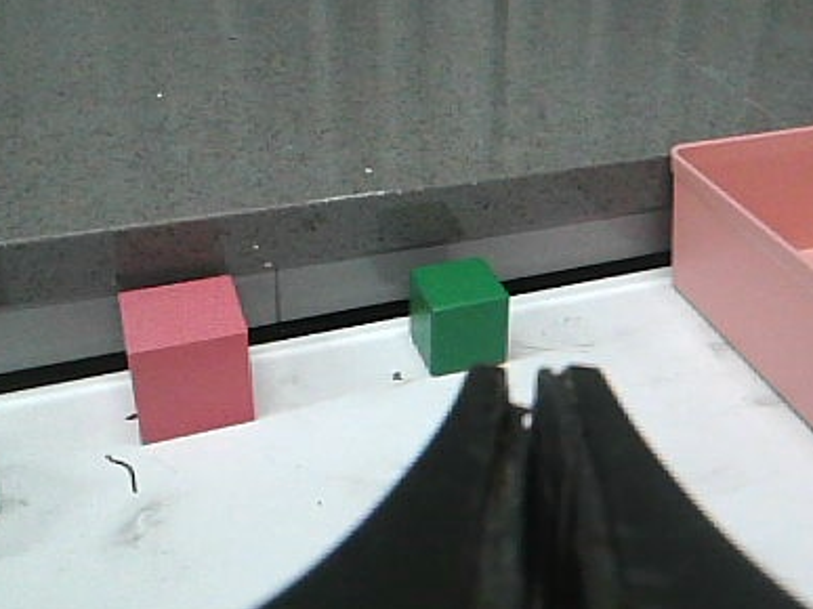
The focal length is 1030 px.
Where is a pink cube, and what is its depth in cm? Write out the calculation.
Pixel: (188, 345)
Endpoints: (177, 283), (201, 430)
Size in pixels = √((201 - 177)² + (430 - 283)²) = 149 px
True size ≈ 8.1 cm
Distance = focal length · true size / size in pixels = 1030 · 8.1 / 149 = 56.0 cm
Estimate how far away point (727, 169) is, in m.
0.694
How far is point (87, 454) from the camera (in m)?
0.541
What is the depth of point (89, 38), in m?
0.815
